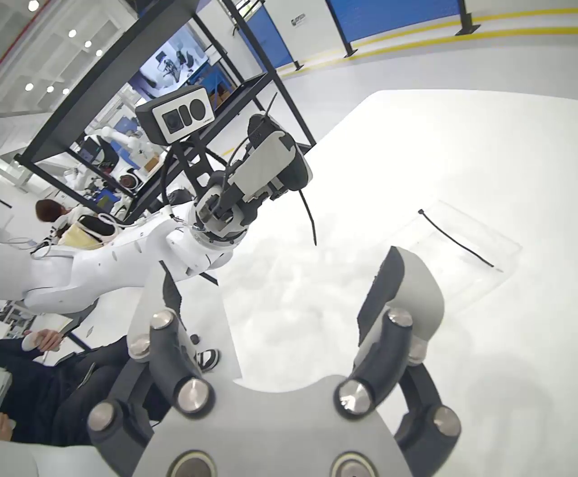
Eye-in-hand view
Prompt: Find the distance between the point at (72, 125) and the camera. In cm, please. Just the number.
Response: 68.9

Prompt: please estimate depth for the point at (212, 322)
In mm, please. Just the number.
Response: 1369

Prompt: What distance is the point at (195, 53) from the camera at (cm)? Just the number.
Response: 331.1

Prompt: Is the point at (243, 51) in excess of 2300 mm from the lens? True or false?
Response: True

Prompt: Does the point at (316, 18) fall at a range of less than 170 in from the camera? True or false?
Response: True

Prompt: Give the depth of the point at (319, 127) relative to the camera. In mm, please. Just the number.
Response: 2089

